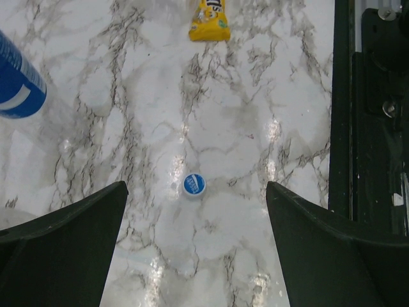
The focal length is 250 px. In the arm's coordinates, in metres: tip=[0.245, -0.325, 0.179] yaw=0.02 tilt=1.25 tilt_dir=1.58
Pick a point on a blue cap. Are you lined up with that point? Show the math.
Blue cap: at (193, 185)
Going straight down, the gripper lands at: (197, 221)
Error right in the image ≈ -0.004 m
Error up in the image ≈ 0.040 m
Image right, in the arm's axes = (cos(yaw), sin(yaw)) = (cos(0.02), sin(0.02)) = (1.000, 0.020)
Image up, in the arm's axes = (-sin(yaw), cos(yaw)) = (-0.020, 1.000)
Move = error right × image right + error up × image up = -0.004 × (1.000, 0.020) + 0.040 × (-0.020, 1.000) = (-0.005, 0.040) m
Target = tip + move = (0.245, -0.325) + (-0.005, 0.040) = (0.240, -0.285) m
Length of the move = √((-0.005)² + 0.040²) = 0.040 m
Lined up (within 0.02 m)? 0.040 ≥ 0.02, so no
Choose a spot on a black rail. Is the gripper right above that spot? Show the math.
Black rail: at (342, 128)
Going straight down, the gripper lands at: (197, 221)
Error right in the image ≈ 0.206 m
Error up in the image ≈ 0.129 m
Image right, in the arm's axes = (cos(yaw), sin(yaw)) = (cos(0.02), sin(0.02)) = (1.000, 0.020)
Image up, in the arm's axes = (-sin(yaw), cos(yaw)) = (-0.020, 1.000)
Move = error right × image right + error up × image up = 0.206 × (1.000, 0.020) + 0.129 × (-0.020, 1.000) = (0.203, 0.133) m
Target = tip + move = (0.245, -0.325) + (0.203, 0.133) = (0.448, -0.192) m
Length of the move = √(0.203² + 0.133²) = 0.243 m
Lined up (within 0.02 m)? 0.243 ≥ 0.02, so no
